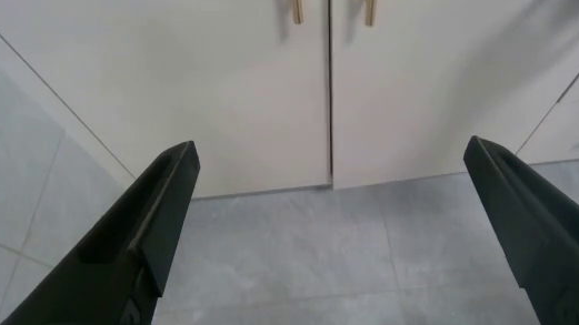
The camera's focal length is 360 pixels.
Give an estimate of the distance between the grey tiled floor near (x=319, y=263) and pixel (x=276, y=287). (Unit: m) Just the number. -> 0.114
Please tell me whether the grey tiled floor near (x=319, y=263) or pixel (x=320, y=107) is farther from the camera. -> grey tiled floor near (x=319, y=263)
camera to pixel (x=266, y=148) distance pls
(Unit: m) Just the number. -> 0.691
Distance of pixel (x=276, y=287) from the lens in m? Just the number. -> 0.814
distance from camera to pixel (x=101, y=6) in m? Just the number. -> 0.433
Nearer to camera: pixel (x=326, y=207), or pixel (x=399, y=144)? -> pixel (x=399, y=144)
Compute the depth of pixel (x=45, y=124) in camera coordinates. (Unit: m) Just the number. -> 0.559
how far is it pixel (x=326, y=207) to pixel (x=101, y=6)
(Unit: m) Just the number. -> 0.648
